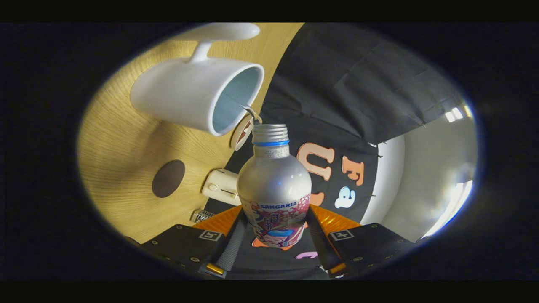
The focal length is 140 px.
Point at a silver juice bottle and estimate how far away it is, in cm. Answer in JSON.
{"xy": [274, 178], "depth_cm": 9.7}
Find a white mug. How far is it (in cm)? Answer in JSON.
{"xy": [191, 91], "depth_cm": 6.4}
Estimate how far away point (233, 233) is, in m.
0.09
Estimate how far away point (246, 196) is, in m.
0.10
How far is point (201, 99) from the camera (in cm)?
6.6
